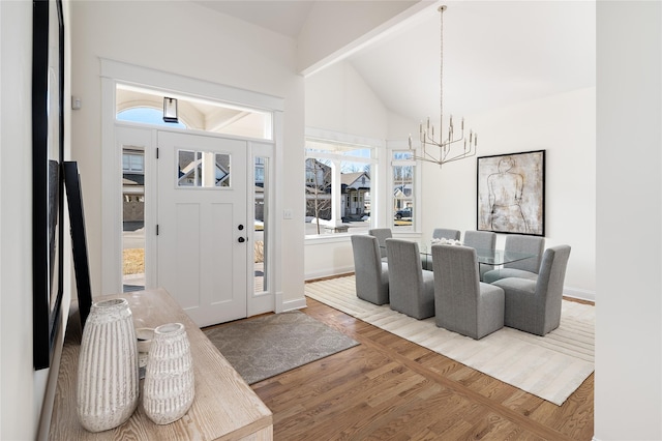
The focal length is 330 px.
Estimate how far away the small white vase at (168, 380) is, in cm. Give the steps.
Edges: (169, 322), (169, 424)
Physical size ≈ 23.5 cm
Size in the image = 424 - 322 = 102 px
Depth = focal length · physical size / size in the image = 330 · 23.5 / 102 = 76.0 cm
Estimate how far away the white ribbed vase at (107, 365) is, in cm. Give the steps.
Edges: (107, 299), (107, 430)
Physical size ≈ 29.2 cm
Size in the image = 430 - 299 = 131 px
Depth = focal length · physical size / size in the image = 330 · 29.2 / 131 = 73.6 cm
